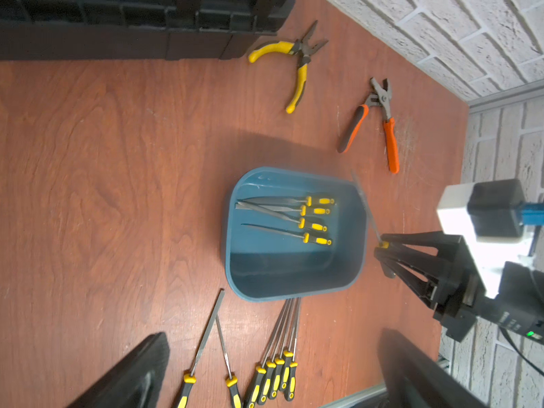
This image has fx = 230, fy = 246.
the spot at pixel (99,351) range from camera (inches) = 10.8
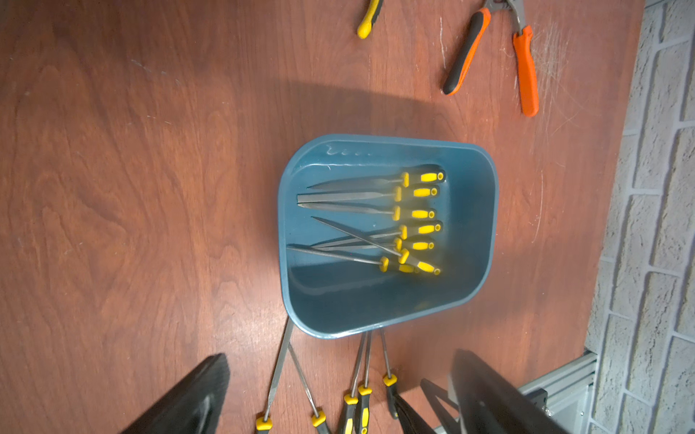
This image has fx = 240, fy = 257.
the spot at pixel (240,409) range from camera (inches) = 10.3
